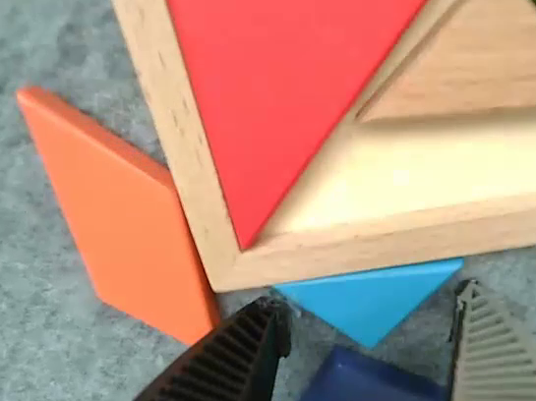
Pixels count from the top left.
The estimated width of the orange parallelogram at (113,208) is 2.6 cm.
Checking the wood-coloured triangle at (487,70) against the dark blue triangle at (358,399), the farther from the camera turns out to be the dark blue triangle.
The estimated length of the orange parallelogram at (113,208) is 5.6 cm.
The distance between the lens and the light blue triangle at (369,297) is 11.0 cm.
